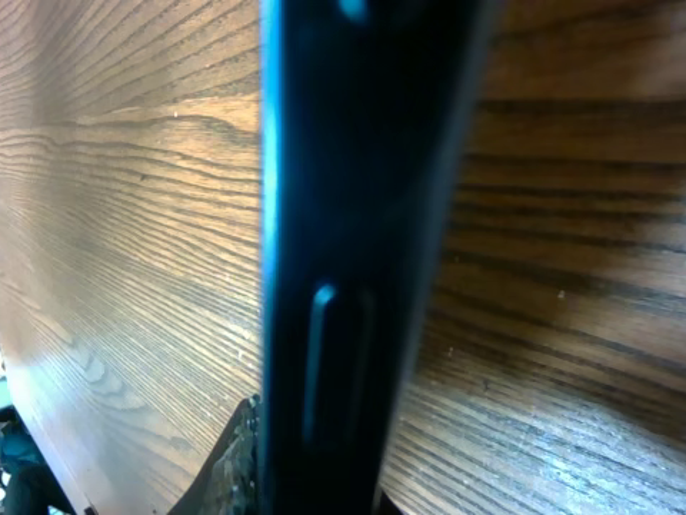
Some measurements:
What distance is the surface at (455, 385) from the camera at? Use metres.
About 0.114 meters
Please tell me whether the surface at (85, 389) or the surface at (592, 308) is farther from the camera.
The surface at (85, 389)
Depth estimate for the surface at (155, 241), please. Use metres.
About 0.209 meters
